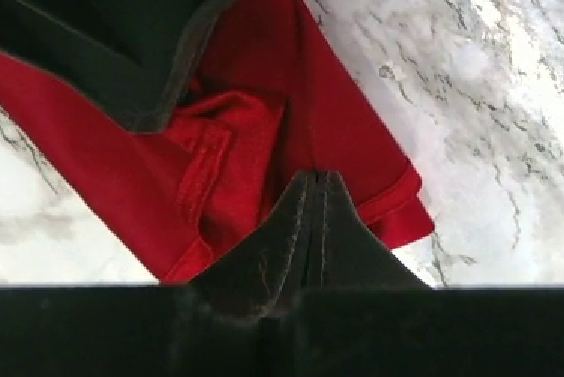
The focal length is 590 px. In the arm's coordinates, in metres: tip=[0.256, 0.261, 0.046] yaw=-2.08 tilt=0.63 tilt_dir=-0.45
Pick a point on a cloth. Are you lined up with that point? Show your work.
Cloth: at (273, 108)
Where the gripper would land if lowered vertically: (324, 160)
Error right in the picture ≈ -0.013 m
Error up in the picture ≈ 0.016 m
Picture right, in the arm's axes = (cos(yaw), sin(yaw)) = (cos(-2.08), sin(-2.08)) = (-0.487, -0.873)
Picture up, in the arm's axes = (-sin(yaw), cos(yaw)) = (0.873, -0.487)
Move = error right × picture right + error up × picture up = -0.013 × (-0.487, -0.873) + 0.016 × (0.873, -0.487) = (0.020, 0.004) m
New position = tip + move = (0.256, 0.261) + (0.020, 0.004) = (0.276, 0.265) m
Distance to move = √(0.020² + 0.004²) = 0.02040 m
Lined up (within 0.02 m)? 0.02040 ≥ 0.02, so no
